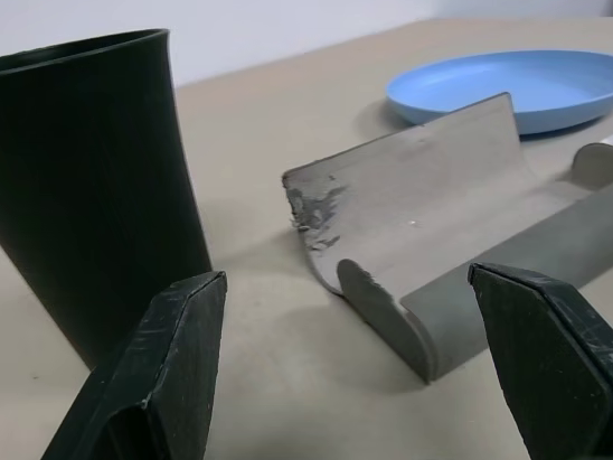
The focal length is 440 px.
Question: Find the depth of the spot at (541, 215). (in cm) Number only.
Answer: 21.7

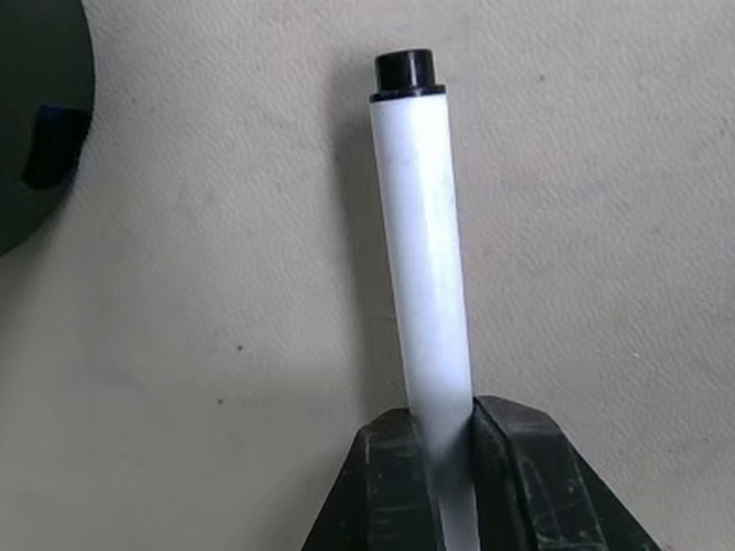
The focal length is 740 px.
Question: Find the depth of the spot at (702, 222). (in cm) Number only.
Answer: 9.9

